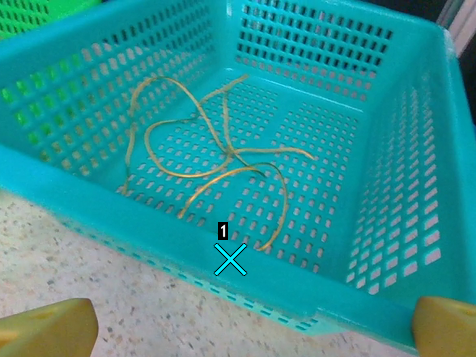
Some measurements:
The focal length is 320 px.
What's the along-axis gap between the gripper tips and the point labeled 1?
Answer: 2.1 centimeters
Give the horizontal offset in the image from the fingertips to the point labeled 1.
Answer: left 0.8 centimeters
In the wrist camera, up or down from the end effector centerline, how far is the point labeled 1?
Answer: up 0.4 centimeters
